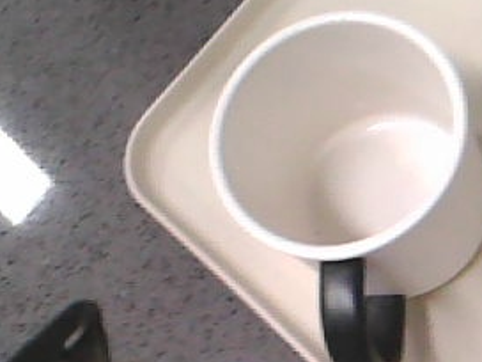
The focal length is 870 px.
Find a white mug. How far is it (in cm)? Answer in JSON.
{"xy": [348, 160], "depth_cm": 39.4}
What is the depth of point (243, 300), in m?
0.39
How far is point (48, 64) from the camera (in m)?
0.48
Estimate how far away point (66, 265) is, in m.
0.42
